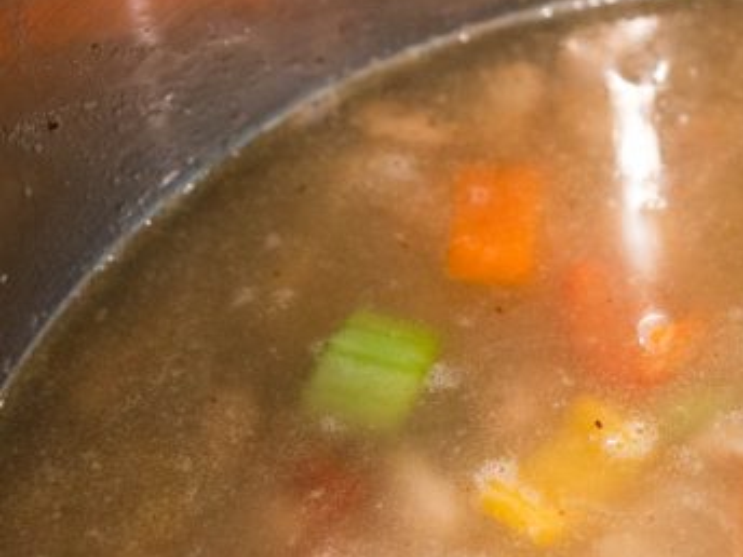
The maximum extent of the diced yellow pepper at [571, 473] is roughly 2 centimeters.
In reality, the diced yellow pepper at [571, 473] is 1 centimeter wide.
